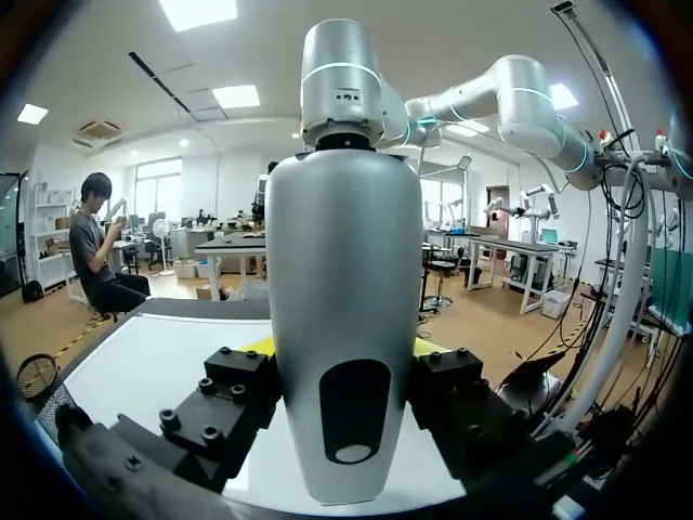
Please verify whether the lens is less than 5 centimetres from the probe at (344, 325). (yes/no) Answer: No.
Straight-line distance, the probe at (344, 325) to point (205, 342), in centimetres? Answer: Approx. 38.3 centimetres.
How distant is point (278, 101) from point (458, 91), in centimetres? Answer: Approx. 311.2 centimetres.
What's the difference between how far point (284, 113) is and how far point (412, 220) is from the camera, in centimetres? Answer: Approx. 298.6 centimetres.
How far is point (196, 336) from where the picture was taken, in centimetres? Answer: Approx. 34.0 centimetres.
